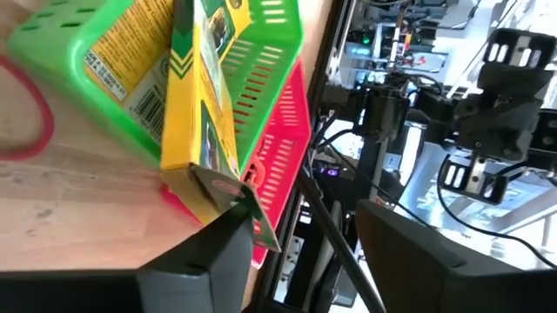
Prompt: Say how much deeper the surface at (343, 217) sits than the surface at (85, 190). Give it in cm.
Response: 67.6

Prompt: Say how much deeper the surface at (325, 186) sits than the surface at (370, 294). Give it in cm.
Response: 36.7

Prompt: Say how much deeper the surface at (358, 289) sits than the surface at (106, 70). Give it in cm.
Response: 31.2

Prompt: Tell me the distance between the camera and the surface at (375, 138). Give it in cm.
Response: 45.1

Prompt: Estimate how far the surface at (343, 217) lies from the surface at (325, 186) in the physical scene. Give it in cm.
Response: 11.7

